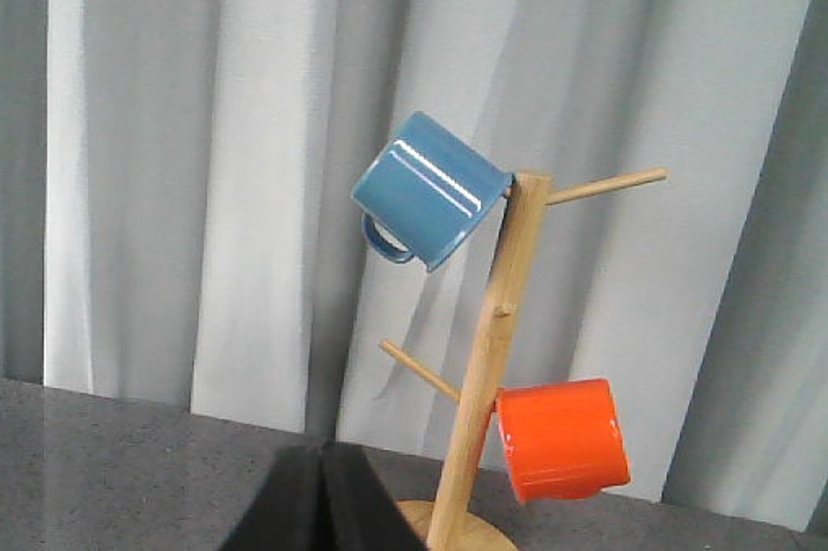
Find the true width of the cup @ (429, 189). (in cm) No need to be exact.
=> 7
